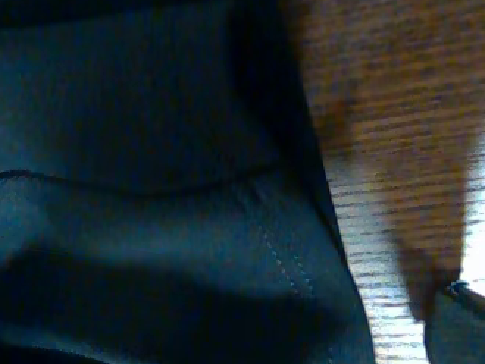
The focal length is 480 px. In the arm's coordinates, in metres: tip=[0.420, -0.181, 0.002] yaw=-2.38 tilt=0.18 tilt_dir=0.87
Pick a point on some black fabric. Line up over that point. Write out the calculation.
Black fabric: at (27, 134)
Where the gripper would land: (209, 284)
Error right in the picture ≈ -0.036 m
Error up in the picture ≈ 0.032 m
Picture right, in the arm's axes = (cos(yaw), sin(yaw)) = (cos(-2.38), sin(-2.38)) = (-0.724, -0.690)
Picture up, in the arm's axes = (-sin(yaw), cos(yaw)) = (0.690, -0.724)
Move = error right × picture right + error up × picture up = -0.036 × (-0.724, -0.690) + 0.032 × (0.690, -0.724) = (0.048, 0.002) m
Goal = tip + move = (0.420, -0.181) + (0.048, 0.002) = (0.468, -0.179) m
Distance to move = √(0.048² + 0.002²) = 0.048 m
Already lined up (within 0.02 m)? 0.048 ≥ 0.02, so no
